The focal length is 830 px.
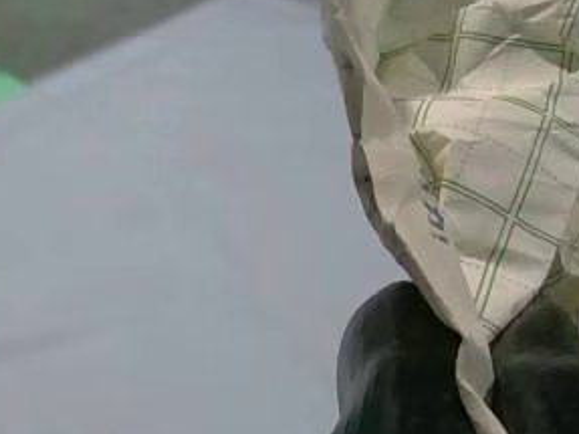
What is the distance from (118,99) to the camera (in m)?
0.471

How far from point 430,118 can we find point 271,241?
253 mm

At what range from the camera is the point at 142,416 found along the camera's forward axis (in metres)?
0.242

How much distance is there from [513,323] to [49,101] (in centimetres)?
39.8

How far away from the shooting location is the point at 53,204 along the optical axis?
1.140ft

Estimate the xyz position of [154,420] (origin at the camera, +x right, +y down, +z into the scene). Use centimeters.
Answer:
(-3.9, 6.0, 24.2)

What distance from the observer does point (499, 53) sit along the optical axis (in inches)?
4.37

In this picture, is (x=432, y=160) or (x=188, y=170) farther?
(x=188, y=170)

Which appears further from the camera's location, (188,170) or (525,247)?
(188,170)

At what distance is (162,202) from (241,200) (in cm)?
3.7

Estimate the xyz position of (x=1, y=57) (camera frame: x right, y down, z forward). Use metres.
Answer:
(-0.308, -0.170, 0.939)

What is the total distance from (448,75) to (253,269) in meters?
0.226

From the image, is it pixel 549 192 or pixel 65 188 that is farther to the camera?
pixel 65 188

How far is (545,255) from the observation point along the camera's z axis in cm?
9.2

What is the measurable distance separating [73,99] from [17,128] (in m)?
0.053

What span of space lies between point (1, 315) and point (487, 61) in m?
0.209

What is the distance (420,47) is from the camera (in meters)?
0.114

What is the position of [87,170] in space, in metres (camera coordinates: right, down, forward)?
(-0.089, -0.020, 0.383)

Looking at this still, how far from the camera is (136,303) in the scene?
29.4 cm

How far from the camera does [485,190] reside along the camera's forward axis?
0.314ft

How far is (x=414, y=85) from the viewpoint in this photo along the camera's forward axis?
11.1cm
